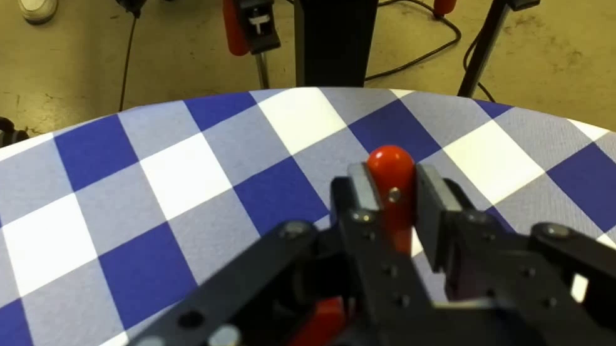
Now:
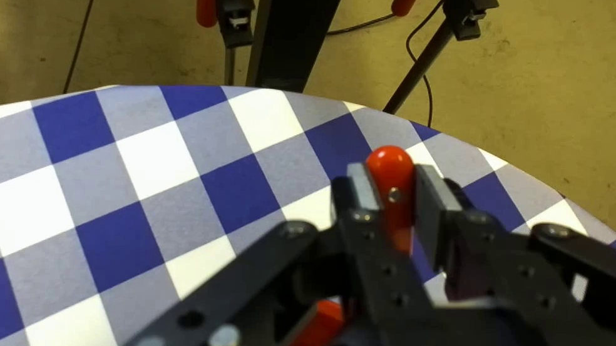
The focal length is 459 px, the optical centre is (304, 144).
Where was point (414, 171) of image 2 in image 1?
on the gripper
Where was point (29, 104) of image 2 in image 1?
[50, 135]
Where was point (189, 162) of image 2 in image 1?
[220, 174]
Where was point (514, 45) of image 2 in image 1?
[584, 55]
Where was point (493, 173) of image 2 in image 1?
[593, 144]
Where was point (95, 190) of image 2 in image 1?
[119, 214]
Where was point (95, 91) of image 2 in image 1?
[117, 113]
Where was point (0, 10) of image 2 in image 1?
[70, 102]
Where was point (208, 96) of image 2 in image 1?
[235, 102]
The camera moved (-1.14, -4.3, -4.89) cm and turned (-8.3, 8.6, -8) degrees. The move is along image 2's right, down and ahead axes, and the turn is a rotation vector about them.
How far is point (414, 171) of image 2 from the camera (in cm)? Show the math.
Same point in image 1: it moves with the camera, so can't triangulate
Depth by eye ≈ 16.5 cm
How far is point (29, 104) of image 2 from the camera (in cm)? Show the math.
Same point in image 1: (50, 135)
Lens distortion: small
With the camera's turn undone = (50, 135) rotated by (8.3, -8.6, 8) degrees = (-46, 18)
Shift in y = 18 − 104 = -86 px
Pixels from centre = 18 − 144 = -126 px
Depth = (focal length × move down − pixels from centre × move ahead) ÷ shift = (459 × (-4.3) − (-126) × (-4.89)) ÷ (-86) = (-1973.7 − 616.14) ÷ (-86) = -2589.84 ÷ (-86) = 30.1 cm
